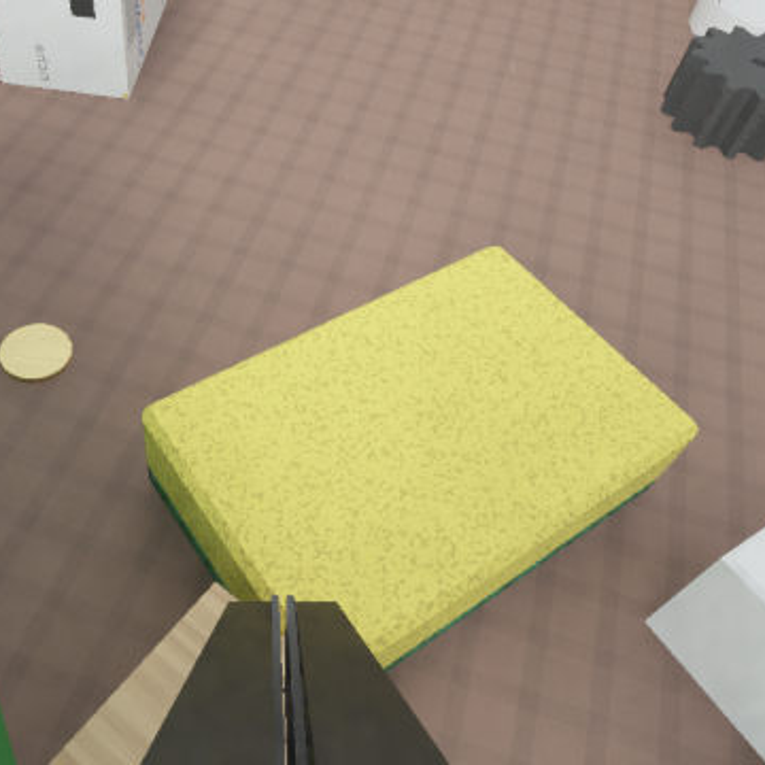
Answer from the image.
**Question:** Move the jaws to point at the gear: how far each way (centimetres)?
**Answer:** 15.8 cm to the right, 9.1 cm up

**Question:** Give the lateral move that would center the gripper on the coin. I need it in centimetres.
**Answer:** 6.0 cm to the left

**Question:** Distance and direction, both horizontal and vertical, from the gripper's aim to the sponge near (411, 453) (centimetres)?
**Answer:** 2.8 cm to the right, 0.2 cm up

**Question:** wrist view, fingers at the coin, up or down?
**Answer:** Up

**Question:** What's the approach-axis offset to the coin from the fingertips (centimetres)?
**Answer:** 11.6 cm

